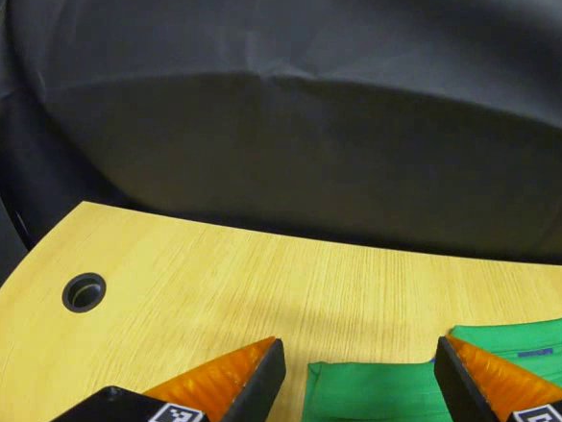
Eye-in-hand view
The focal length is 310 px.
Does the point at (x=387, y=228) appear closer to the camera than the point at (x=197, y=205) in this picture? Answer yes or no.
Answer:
Yes
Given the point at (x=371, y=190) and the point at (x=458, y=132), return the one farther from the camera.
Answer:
point at (x=371, y=190)
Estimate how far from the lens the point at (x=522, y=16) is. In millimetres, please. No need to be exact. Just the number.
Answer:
128
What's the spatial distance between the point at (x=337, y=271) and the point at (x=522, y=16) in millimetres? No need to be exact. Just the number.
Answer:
290
